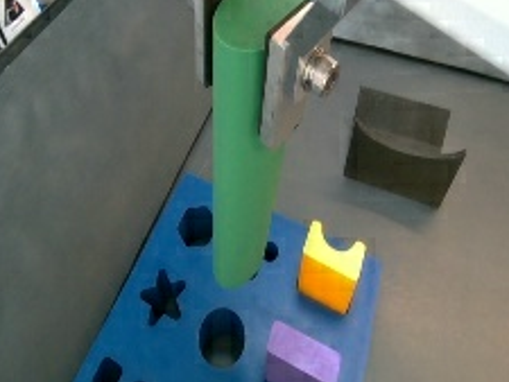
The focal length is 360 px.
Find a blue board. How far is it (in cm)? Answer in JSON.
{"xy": [136, 362], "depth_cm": 31.9}
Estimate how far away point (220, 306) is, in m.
0.342
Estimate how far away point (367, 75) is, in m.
0.580
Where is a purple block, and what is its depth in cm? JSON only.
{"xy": [304, 362], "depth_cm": 26.2}
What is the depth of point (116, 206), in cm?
41.9
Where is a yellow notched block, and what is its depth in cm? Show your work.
Location: (331, 267)
Edge pixels: (301, 257), (358, 278)
Apparent size = sqrt((358 - 301)^2 + (278 - 257)^2) = 61 px
Actual size ≈ 4.9 cm
Depth = focal length * actual size / apparent size = 360 * 4.9 / 61 = 28.9 cm
